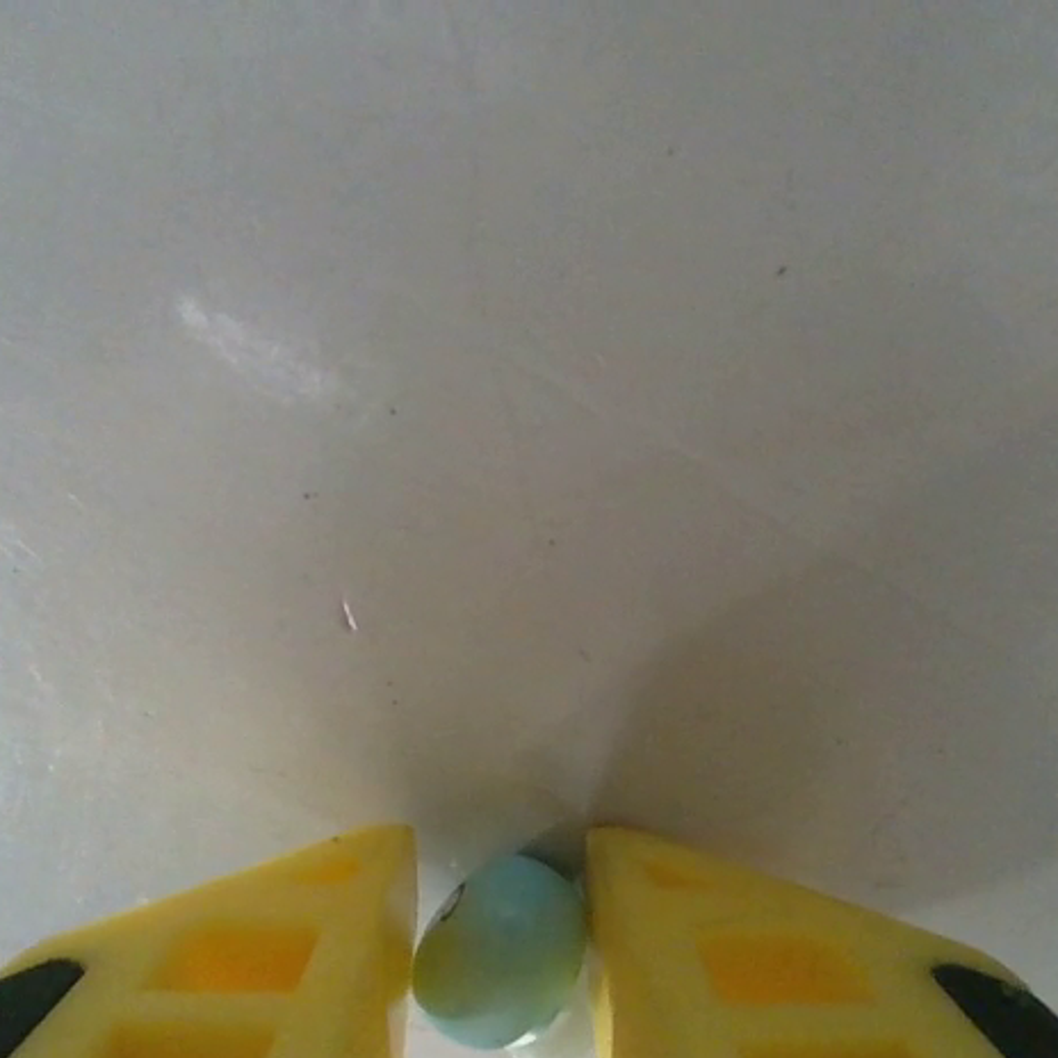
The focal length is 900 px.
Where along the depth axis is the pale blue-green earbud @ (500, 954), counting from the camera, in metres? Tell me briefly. Measured from the camera, the pale blue-green earbud @ (500, 954) is 0.081 metres away.
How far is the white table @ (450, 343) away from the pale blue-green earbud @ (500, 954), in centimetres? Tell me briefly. The straight-line distance between the white table @ (450, 343) and the pale blue-green earbud @ (500, 954) is 5.4 centimetres.
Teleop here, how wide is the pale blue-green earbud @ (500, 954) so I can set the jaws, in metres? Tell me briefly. To fit around the pale blue-green earbud @ (500, 954), the fingers should spread 0.016 metres.
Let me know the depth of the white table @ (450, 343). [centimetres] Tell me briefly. The range from the camera to the white table @ (450, 343) is 6.5 centimetres.
